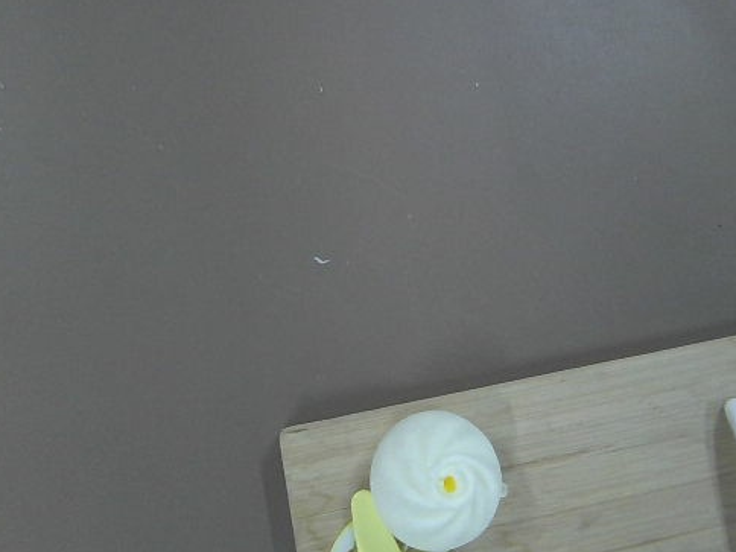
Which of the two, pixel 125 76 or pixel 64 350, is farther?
pixel 125 76

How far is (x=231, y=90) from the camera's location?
14.85 inches

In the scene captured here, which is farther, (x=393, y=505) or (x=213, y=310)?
(x=213, y=310)

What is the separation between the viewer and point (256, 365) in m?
0.356

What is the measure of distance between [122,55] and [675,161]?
0.308 m

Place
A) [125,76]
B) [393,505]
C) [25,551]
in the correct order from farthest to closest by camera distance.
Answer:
1. [125,76]
2. [25,551]
3. [393,505]

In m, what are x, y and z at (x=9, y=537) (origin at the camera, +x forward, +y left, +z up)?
(0.335, 0.167, -0.122)

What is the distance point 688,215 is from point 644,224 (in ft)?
0.087

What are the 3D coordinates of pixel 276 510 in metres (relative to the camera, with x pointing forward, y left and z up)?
(0.346, 0.044, -0.113)

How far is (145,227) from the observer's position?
0.362 metres

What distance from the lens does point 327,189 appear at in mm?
373

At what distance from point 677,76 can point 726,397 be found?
180 millimetres

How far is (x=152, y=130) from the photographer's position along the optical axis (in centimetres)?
37.0

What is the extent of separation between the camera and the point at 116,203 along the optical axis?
1.191ft

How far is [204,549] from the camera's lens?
0.341 metres

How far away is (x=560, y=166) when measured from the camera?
0.386 metres

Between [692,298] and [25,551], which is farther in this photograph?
[692,298]

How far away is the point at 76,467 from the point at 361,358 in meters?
0.146

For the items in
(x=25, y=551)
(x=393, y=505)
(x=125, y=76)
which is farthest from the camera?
(x=125, y=76)

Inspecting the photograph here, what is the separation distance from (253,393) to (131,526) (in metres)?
0.083

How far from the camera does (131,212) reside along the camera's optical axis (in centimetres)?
36.3

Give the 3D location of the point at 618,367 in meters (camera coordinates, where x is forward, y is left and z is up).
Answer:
(0.357, -0.126, -0.046)

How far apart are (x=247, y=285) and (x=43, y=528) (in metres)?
0.148
